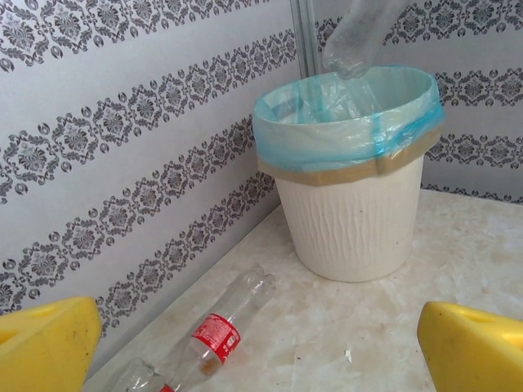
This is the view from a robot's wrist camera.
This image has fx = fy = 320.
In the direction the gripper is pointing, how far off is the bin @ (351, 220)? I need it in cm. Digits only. 33.5
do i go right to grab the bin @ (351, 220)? yes
